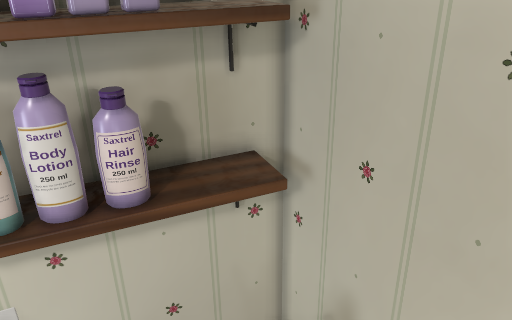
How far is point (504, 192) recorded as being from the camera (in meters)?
0.393

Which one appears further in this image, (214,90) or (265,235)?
(265,235)

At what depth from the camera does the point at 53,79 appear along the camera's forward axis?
59.9 centimetres

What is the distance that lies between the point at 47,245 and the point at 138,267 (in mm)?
245

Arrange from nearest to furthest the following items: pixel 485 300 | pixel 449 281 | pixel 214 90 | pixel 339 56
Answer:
pixel 485 300
pixel 449 281
pixel 339 56
pixel 214 90

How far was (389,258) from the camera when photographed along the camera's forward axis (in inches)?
22.47

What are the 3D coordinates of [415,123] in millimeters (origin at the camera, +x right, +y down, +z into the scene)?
(180, -41, 480)

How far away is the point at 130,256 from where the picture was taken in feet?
2.491

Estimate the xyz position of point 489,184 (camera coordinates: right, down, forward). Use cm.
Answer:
(22.3, 2.3, 40.6)

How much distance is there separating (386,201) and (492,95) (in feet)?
0.680

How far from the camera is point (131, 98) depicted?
65.4cm

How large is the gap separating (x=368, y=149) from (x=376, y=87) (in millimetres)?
85

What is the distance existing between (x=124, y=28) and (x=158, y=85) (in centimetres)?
17.6

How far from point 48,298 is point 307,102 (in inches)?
21.55

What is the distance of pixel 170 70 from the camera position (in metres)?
0.662

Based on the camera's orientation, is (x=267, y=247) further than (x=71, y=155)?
Yes

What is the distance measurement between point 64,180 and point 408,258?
1.468 ft

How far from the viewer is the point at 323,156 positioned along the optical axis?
67.8 centimetres

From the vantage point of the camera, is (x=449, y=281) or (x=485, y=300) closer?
(x=485, y=300)

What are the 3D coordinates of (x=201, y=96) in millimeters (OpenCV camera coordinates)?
(-89, -104, 699)

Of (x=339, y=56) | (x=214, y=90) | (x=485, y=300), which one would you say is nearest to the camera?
(x=485, y=300)

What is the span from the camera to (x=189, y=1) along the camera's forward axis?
635 millimetres

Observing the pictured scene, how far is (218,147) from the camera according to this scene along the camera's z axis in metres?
0.749
